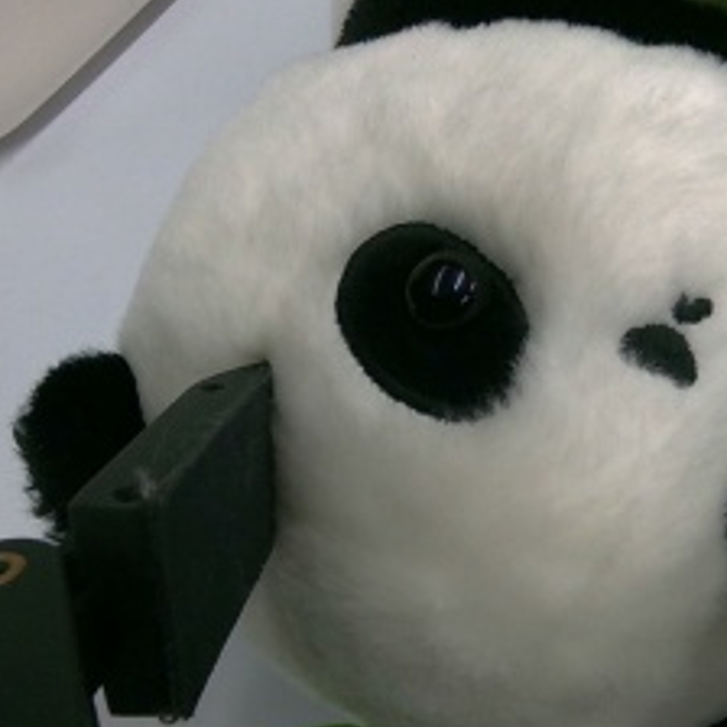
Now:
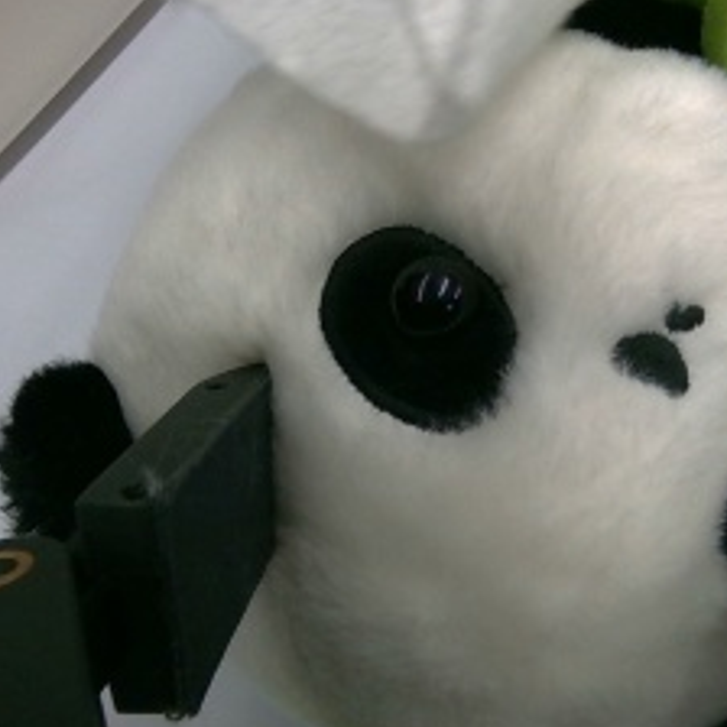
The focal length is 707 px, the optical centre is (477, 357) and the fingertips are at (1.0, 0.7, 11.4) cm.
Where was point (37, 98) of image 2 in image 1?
[90, 42]
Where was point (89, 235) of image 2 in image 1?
[135, 185]
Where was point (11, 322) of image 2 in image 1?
[54, 270]
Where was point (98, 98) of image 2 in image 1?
[147, 49]
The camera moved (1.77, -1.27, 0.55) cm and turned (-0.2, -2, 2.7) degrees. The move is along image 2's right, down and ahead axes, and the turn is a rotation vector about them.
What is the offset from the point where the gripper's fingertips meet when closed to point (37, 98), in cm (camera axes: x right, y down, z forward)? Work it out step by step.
In image 1: (90, 42)
Lens distortion: small
Without the rotation = (90, 42) rotated by (0.2, 2, -2.7) degrees = (107, 63)
Shift in x = 107 - 37 = 70 px
Pixels from centre = 107 - 477 = -370 px
Depth = (focal length * move right - pixels from centre * move ahead) / shift = (707 * 1.77 - (-370) * 0.55) / 70 = (1251.39 - (-203.5)) / 70 = 1454.89 / 70 = 20.8 cm
Right of the camera ~ -13.1 cm
Down from the camera ~ -7.7 cm
From the fingertips = (right, down, depth) - fingertips = (-13.1, -7.7, 20.8) - (1.0, 0.7, 11.4) = (-14.1, -8.4, 9.4) cm
If I closed now, would that point be between the fingertips? no
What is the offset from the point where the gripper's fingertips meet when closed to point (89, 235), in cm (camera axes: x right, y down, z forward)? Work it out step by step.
In image 1: (135, 185)
Lens distortion: small
Without the rotation = (135, 185) rotated by (0.2, 2, -2.7) degrees = (157, 201)
Shift in x = 157 - 89 = 68 px
Pixels from centre = 157 - 477 = -320 px
Depth = (focal length * move right - pixels from centre * move ahead) / shift = (707 * 1.77 - (-320) * 0.55) / 68 = (1251.39 - (-176)) / 68 = 1427.39 / 68 = 21.0 cm
Right of the camera = (x - centre x) * depth / focal length = (89 - 477) * 21.0 / 707 = -11.5 cm
Down from the camera = (y - centre y) * depth / focal length = (235 - 357) * 21.0 / 707 = -3.6 cm
From the fingertips = (right, down, depth) - fingertips = (-11.5, -3.6, 21.0) - (1.0, 0.7, 11.4) = (-12.5, -4.3, 9.6) cm
If I closed now, would that point be between the fingertips? no
